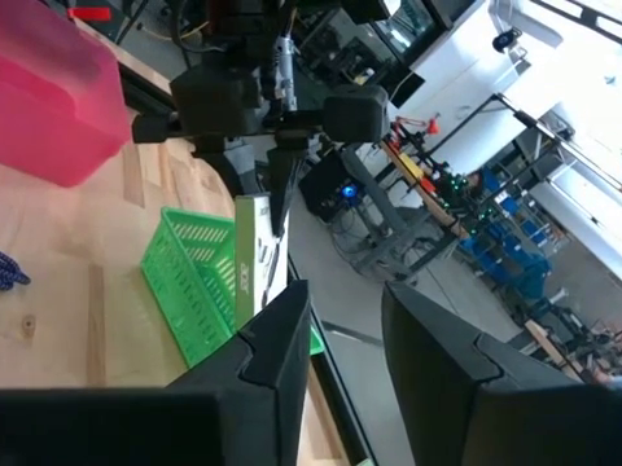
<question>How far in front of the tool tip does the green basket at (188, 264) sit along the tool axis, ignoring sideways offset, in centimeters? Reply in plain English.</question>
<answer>That'd be 20.0 cm.</answer>
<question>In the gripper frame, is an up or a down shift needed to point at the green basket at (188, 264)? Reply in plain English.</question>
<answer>Shift down.</answer>
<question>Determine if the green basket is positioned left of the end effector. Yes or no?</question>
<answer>yes</answer>
